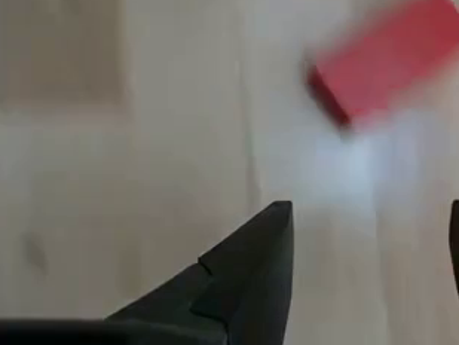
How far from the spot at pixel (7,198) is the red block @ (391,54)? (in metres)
0.145

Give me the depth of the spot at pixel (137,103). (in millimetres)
185

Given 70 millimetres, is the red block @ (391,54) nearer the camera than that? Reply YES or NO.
NO

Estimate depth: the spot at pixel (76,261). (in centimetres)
18.3

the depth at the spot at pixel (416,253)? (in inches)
7.0

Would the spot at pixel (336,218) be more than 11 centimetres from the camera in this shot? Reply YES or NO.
YES

